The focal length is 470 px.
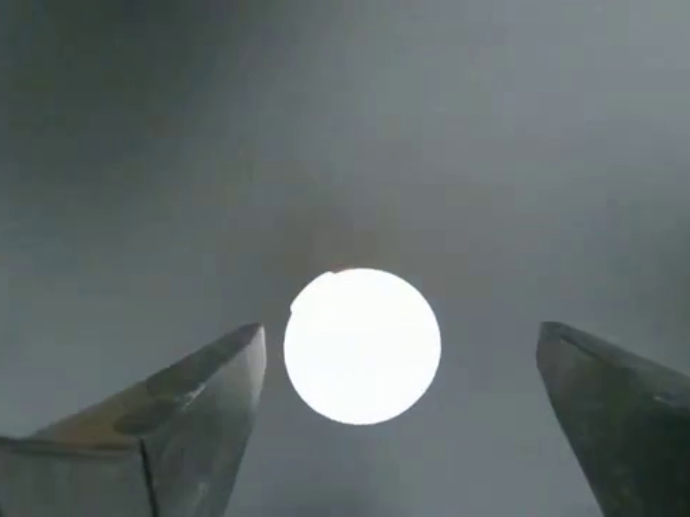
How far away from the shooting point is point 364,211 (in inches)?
7.71

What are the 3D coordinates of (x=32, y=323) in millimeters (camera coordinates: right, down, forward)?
(-129, 27, 194)

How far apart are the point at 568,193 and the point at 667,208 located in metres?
0.046

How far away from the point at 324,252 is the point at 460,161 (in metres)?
0.070

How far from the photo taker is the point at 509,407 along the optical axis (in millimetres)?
199

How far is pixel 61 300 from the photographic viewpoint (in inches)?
7.63

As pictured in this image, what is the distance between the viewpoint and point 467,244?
0.647ft

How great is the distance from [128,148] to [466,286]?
0.500 ft

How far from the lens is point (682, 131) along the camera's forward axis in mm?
199

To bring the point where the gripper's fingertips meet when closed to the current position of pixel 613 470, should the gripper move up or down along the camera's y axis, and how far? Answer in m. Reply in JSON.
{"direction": "down", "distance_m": 0.018}

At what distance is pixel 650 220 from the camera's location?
19.9 centimetres

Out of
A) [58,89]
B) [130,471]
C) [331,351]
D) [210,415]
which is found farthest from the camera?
[58,89]

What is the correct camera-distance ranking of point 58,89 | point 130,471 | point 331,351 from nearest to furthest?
point 130,471
point 331,351
point 58,89

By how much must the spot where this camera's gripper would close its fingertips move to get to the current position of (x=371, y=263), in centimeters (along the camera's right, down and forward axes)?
(-0.2, -1.7, 8.8)

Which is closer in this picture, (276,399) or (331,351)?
(331,351)

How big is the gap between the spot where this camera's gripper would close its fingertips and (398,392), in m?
0.029

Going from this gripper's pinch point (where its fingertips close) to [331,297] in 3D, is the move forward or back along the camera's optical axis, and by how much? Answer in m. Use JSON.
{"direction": "forward", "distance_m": 0.020}

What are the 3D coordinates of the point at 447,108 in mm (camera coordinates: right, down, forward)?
(44, -64, 195)

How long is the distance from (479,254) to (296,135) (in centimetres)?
9.2

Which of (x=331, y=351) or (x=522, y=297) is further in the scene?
(x=522, y=297)

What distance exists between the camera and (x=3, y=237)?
0.192 metres

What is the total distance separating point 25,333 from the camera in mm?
194

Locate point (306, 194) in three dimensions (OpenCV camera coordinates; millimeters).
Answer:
(-16, -27, 195)

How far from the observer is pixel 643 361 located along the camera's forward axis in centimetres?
8.1

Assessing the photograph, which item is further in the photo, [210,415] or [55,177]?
[55,177]

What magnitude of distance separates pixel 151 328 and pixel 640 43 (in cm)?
24.3
